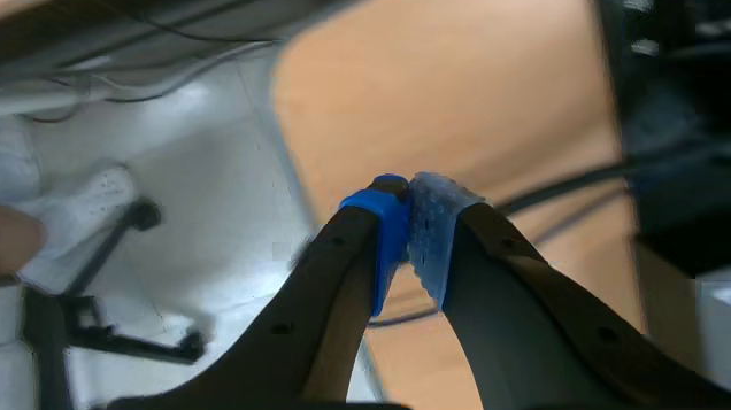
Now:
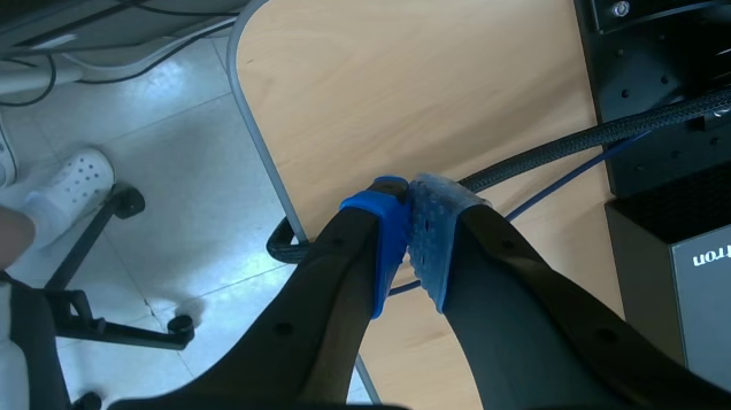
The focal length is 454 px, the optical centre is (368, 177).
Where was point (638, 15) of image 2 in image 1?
[662, 53]
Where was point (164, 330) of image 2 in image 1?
[175, 344]
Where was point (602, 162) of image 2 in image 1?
[627, 195]
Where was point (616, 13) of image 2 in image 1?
[641, 50]
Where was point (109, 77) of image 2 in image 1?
[137, 96]
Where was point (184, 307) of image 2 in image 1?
[197, 324]
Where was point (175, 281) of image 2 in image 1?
[189, 298]
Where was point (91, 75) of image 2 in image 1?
[120, 94]
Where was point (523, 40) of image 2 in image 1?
[549, 75]
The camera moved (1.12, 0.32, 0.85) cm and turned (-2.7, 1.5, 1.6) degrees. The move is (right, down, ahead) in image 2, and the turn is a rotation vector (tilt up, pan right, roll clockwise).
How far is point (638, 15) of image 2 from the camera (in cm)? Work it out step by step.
Match in image 1: (662, 53)
Lens distortion: small
Without the rotation = (662, 53) rotated by (2.7, -1.5, -1.6) degrees = (646, 24)
Shift in y = 24 - 15 = 9 px, too small to triangulate
Estimated depth ≈ 29.9 cm
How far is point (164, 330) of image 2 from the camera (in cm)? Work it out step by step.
Match in image 1: (175, 344)
Lens distortion: small
Without the rotation = (175, 344) rotated by (2.7, -1.5, -1.6) degrees = (169, 327)
Shift in x = 169 - 164 = 5 px, too small to triangulate
Estimated depth ≈ 114.6 cm
